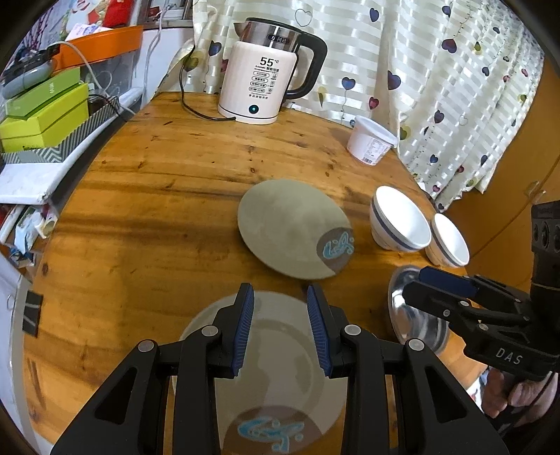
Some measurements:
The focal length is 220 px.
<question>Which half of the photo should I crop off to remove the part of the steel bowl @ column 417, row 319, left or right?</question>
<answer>right</answer>
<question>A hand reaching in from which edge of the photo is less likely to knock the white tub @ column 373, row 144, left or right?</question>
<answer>left</answer>
